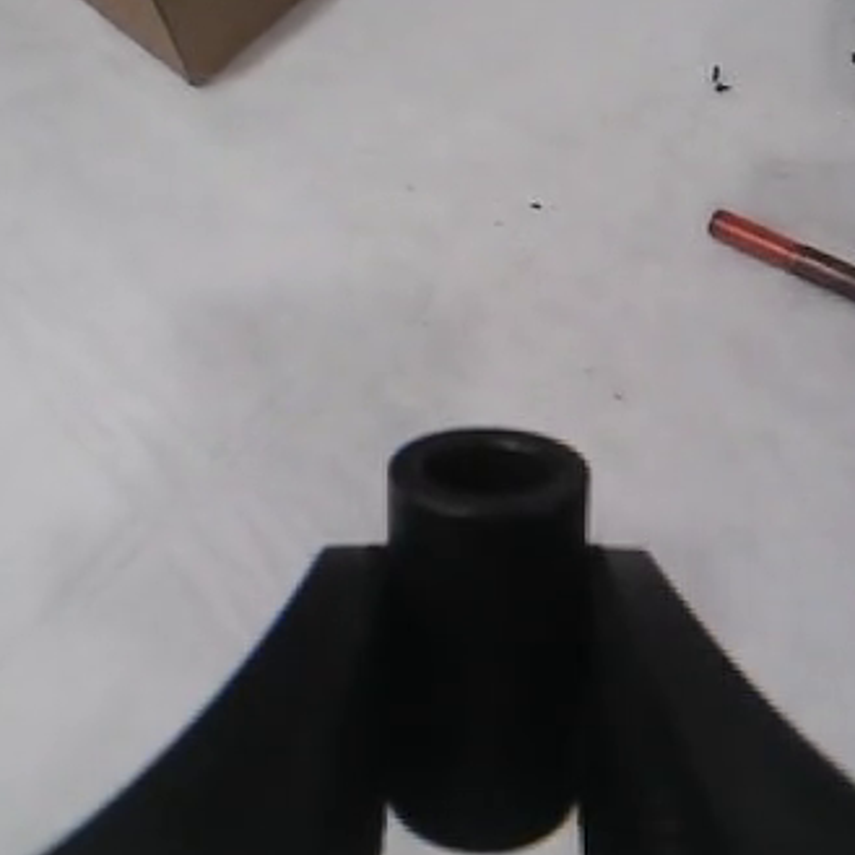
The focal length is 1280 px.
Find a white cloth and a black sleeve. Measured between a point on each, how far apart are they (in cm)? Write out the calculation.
White cloth: at (35, 380), depth ≈ 39.4 cm
Black sleeve: at (487, 666), depth ≈ 10.5 cm
Offset across the image ≈ 13.6 cm
Depth offset = 39.4 − 10.5 = 28.9 cm
Total distance = √(offset across the image² + depth offset²) = √(13.6² + 28.9²) = 31.9 cm
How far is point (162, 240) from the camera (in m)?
0.414
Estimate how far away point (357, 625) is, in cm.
9.8
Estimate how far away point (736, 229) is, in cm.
39.5
